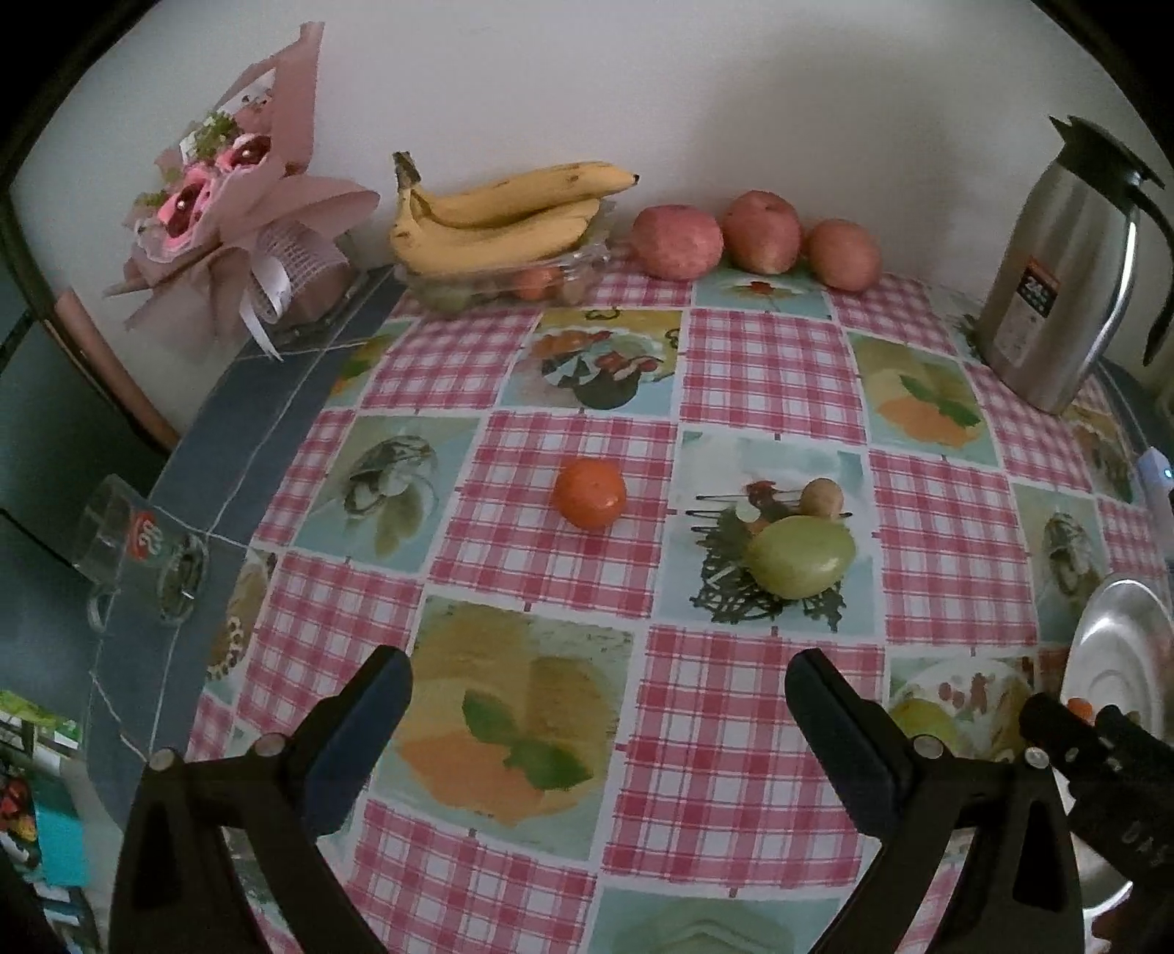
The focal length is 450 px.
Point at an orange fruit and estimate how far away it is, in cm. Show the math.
Pixel: (588, 488)
Edge pixels: (553, 494), (626, 494)
Size in pixels = 626 - 553 = 73 px
Actual size ~ 3.6 cm
Depth = focal length * actual size / size in pixels = 450 * 3.6 / 73 = 22.2 cm
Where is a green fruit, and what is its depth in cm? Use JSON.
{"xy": [797, 558], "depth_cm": 18.3}
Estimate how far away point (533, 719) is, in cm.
19.4
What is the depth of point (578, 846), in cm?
16.1
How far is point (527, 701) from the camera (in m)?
0.199
